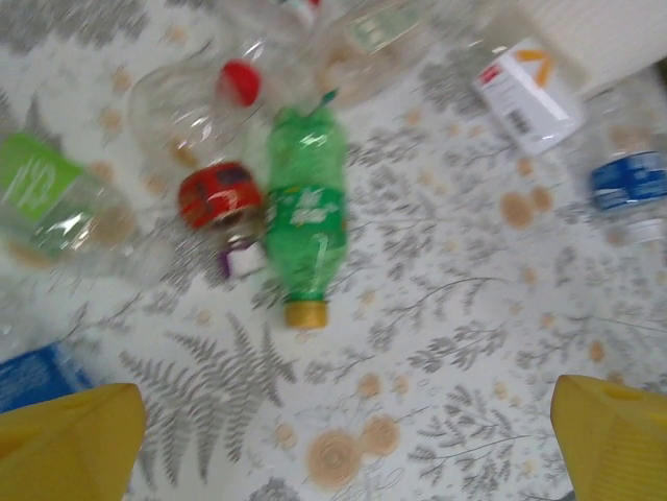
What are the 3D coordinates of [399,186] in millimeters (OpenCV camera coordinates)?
(57, -59, 372)

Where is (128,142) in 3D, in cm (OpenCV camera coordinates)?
(-15.5, -8.1, 30.0)

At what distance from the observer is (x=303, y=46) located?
1.210 feet

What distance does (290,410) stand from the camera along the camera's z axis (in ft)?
0.96

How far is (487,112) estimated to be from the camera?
43.4cm

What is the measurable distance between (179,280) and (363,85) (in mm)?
245

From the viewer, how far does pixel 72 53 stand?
0.30 m

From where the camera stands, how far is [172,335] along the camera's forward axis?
27.9 centimetres

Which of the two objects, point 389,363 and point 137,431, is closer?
point 137,431

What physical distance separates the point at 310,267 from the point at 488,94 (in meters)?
0.27

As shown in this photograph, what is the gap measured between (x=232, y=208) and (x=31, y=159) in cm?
11.3

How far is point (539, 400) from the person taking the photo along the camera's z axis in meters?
0.37

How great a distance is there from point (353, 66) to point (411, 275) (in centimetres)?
20.5

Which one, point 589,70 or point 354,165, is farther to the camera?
point 589,70

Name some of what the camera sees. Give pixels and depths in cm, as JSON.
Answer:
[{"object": "green bottle", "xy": [304, 214], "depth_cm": 26.9}]

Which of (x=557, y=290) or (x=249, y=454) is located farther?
(x=557, y=290)

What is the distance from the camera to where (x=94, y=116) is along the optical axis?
0.29 metres

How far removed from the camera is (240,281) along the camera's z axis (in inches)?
11.95
